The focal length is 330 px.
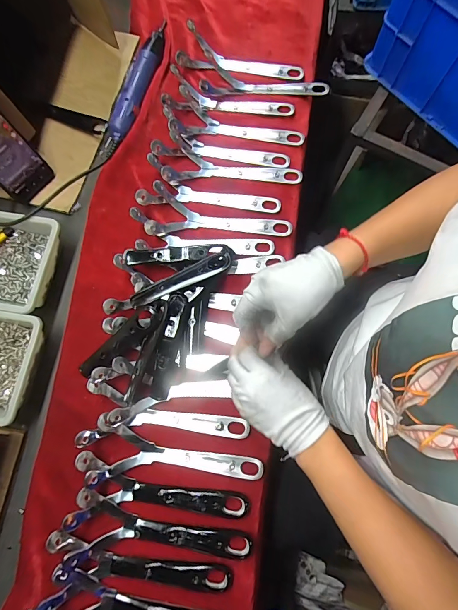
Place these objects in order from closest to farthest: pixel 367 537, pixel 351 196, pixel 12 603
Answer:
1. pixel 367 537
2. pixel 12 603
3. pixel 351 196

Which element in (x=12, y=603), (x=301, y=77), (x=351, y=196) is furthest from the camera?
(x=351, y=196)

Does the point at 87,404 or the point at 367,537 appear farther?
the point at 87,404

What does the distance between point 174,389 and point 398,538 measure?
29.7cm

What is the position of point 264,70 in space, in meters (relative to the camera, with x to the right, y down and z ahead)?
(0.064, -0.422, 0.587)

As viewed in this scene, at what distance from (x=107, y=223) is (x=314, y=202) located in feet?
3.153

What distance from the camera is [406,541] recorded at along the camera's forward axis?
28.1 cm

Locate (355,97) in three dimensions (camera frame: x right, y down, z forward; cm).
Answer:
(39.0, -64.4, 101.0)

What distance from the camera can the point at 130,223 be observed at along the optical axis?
1.711 ft

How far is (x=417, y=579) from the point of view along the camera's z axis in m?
0.269

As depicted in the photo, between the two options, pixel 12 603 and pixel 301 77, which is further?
pixel 301 77

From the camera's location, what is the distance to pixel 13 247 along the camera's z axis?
516mm

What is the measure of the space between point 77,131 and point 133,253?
0.905 feet

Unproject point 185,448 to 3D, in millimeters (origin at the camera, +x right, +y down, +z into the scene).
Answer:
(-59, 195, 444)

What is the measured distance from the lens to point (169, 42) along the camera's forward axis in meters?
0.596

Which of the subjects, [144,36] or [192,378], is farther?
[144,36]

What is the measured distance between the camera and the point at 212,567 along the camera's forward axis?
401mm

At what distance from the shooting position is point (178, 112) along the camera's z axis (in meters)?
0.557

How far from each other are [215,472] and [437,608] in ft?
0.830

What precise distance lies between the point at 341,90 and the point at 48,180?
91.6 centimetres

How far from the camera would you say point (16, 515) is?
0.442 meters

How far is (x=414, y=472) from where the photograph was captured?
9.50 inches

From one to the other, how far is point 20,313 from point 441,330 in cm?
48.9
